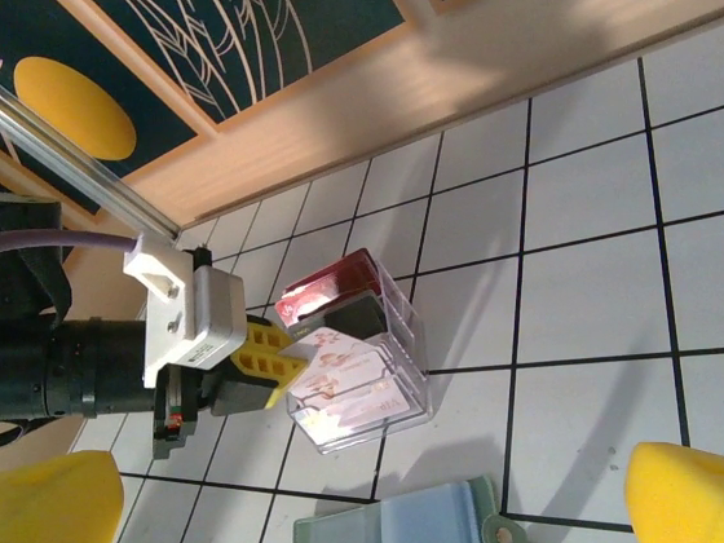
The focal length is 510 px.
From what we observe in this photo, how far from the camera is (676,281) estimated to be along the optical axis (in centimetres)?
32.7

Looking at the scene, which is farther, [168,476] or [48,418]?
[168,476]

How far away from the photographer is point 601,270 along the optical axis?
362 mm

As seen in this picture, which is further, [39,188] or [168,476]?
[39,188]

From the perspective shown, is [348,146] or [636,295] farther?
[348,146]

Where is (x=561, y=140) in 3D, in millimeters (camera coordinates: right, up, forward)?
(179, 117, 460)

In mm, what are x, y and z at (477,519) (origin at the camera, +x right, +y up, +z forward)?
(70, -150, 304)

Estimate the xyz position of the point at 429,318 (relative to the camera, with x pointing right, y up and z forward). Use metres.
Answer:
(0.057, -0.040, 0.430)

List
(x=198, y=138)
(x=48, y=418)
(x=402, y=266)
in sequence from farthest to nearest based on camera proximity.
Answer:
(x=198, y=138) > (x=402, y=266) > (x=48, y=418)

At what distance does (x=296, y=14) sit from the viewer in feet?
1.812

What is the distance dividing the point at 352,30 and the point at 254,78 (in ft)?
0.483

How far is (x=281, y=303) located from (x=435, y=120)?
0.312m

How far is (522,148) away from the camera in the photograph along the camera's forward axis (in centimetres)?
48.4

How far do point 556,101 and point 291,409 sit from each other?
1.234 ft

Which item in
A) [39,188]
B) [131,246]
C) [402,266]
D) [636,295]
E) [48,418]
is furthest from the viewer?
[39,188]

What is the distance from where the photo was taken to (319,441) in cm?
40.6

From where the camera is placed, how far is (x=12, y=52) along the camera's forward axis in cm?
68.0

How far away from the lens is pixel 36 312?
0.275 m

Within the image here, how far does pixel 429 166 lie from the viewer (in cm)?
55.6

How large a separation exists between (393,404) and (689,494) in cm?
30.8

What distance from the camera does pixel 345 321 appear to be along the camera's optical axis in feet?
1.314

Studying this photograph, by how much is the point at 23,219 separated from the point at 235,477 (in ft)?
0.970

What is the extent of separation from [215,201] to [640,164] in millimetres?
640
